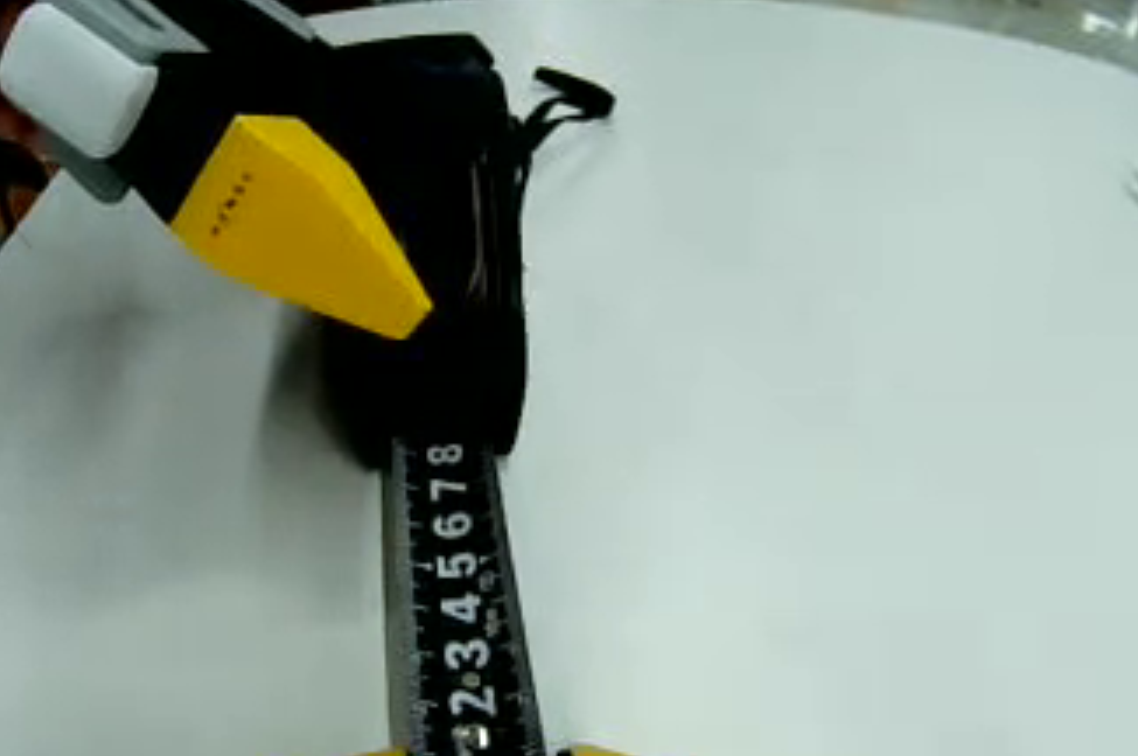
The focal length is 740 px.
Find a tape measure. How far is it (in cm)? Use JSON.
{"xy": [460, 684], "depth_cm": 11.9}
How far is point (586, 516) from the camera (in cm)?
17.3
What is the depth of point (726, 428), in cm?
19.1
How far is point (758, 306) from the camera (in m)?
0.23
